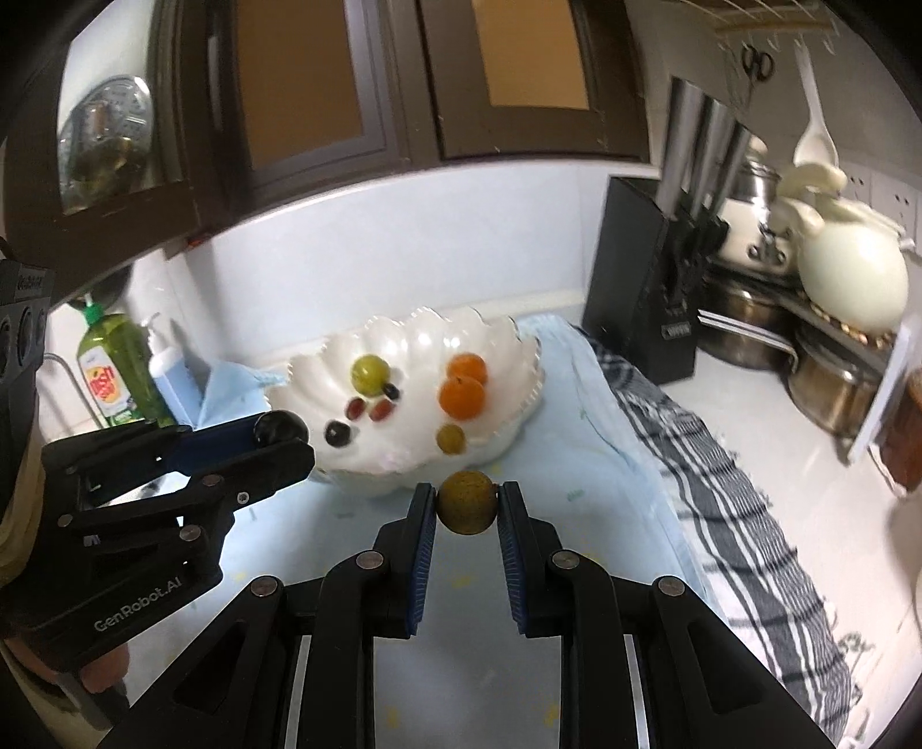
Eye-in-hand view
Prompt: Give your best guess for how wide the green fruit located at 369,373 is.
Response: 4.4 cm

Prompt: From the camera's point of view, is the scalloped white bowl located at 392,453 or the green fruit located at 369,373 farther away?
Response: The green fruit

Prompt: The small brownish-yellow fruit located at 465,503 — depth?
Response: 11.5 cm

